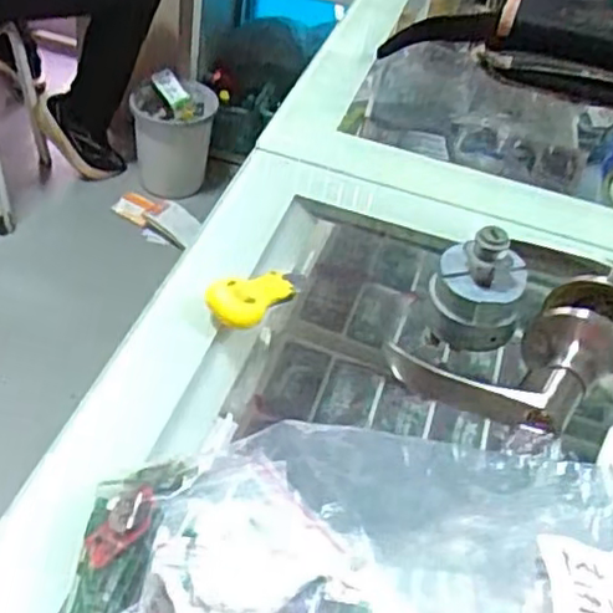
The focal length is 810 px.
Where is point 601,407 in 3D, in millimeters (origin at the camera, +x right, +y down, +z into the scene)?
(162, 56, 458)

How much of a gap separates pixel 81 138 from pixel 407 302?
4.679 ft

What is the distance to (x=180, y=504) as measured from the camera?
1.143ft

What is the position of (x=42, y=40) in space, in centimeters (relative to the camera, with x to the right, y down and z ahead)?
(-57.2, -57.7, 170.6)

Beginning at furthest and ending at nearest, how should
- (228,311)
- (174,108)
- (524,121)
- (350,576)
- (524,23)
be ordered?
(174,108) → (524,121) → (524,23) → (228,311) → (350,576)

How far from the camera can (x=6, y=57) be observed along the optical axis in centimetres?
174.6

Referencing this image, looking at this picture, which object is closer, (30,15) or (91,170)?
(30,15)

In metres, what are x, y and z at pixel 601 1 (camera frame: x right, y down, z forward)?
(0.266, -0.277, 0.746)

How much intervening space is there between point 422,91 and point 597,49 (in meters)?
0.506

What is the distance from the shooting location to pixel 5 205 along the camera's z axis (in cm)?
191.3

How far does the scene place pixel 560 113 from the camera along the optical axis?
47.62 inches

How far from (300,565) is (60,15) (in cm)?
159.4

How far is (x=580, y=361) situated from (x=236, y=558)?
231mm

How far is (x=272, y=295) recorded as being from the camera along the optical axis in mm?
491

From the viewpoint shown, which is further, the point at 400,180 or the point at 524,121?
the point at 524,121

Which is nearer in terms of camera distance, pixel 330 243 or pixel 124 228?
pixel 330 243

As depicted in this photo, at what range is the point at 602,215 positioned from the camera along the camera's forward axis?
63.0cm

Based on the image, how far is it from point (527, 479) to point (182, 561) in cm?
16.0

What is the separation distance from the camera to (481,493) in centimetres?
37.1

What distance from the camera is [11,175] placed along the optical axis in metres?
1.998

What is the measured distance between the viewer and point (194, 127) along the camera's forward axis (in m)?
1.945

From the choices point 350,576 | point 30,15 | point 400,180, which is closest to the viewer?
point 350,576
